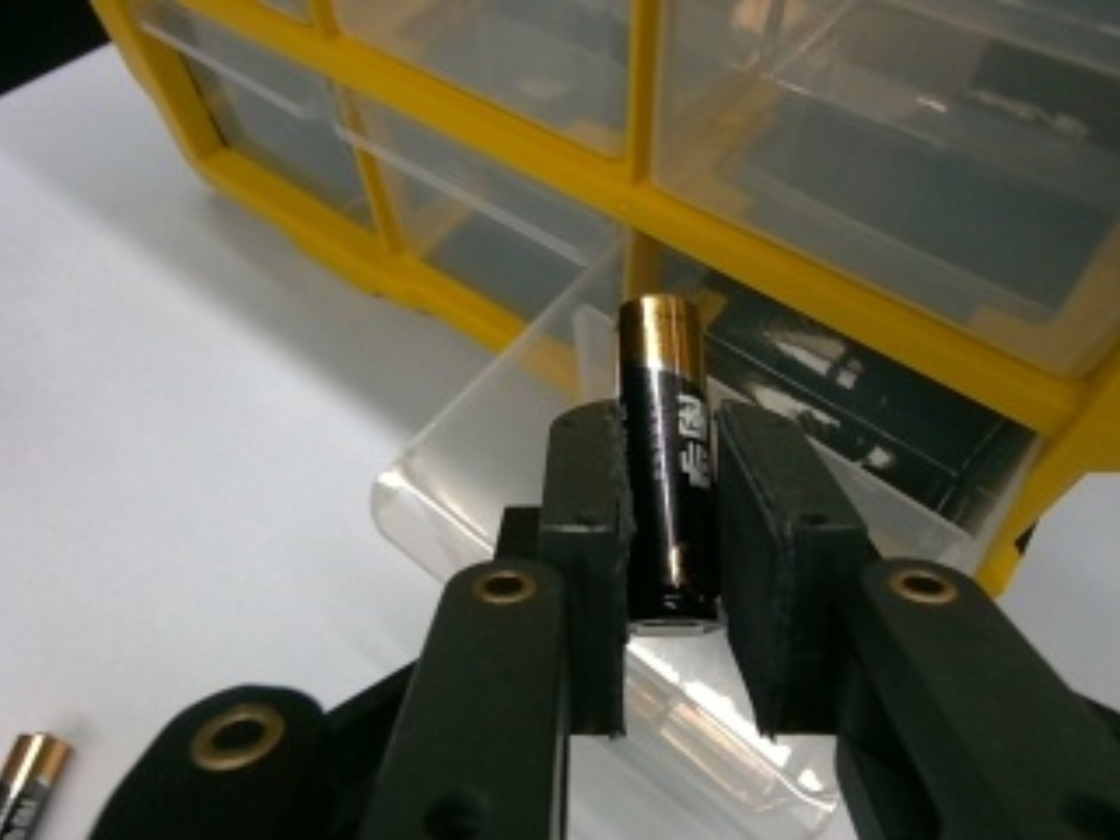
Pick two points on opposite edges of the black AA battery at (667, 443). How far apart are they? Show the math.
Actual size ≈ 4.2 cm
Opposite edges: (662, 295), (675, 630)
Apparent size = √((675 − 662)² + (630 − 295)²) = 335 px
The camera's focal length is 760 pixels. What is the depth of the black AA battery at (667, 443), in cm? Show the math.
Distance = focal length × actual size ÷ apparent size = 760 × 4.2 ÷ 335 = 9.5 cm
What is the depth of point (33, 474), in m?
0.293
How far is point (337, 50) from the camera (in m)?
0.239
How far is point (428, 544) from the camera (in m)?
0.172
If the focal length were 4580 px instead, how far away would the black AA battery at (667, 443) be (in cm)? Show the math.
Distance = focal length × actual size ÷ apparent size = 4580 × 4.2 ÷ 335 = 57.4 cm
